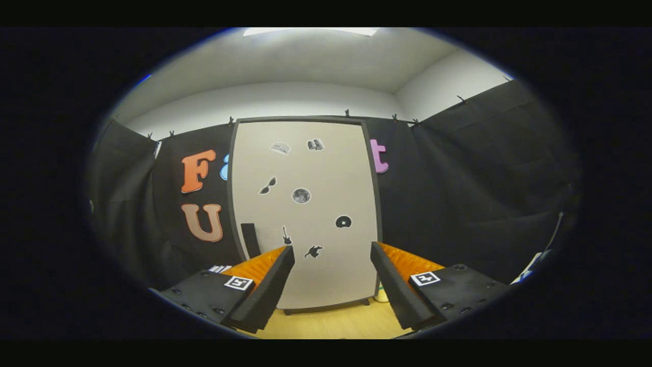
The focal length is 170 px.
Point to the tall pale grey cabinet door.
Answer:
(305, 214)

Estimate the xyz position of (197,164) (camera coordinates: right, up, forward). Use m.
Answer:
(-0.855, 0.191, 0.822)

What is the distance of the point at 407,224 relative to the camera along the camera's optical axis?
1158 mm

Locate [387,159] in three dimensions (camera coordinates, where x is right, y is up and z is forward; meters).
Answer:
(0.425, 0.256, 1.162)

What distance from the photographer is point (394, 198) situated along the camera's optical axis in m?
1.148

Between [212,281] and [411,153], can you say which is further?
[411,153]

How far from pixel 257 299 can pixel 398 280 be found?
79 mm

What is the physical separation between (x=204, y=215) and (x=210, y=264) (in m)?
0.383

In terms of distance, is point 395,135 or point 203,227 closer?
point 203,227

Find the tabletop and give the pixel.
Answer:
(336, 322)

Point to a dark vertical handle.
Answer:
(250, 239)

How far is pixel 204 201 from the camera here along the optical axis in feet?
2.675

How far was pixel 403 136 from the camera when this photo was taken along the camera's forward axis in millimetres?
1207

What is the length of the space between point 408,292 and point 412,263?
0.036 metres

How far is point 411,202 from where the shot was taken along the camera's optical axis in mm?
1172

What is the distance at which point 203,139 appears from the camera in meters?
0.844

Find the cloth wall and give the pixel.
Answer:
(473, 193)

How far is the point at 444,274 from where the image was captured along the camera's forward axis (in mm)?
67

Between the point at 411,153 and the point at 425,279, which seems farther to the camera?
the point at 411,153

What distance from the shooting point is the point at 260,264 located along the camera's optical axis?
10.3cm

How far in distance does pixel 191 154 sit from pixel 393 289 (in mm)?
1271
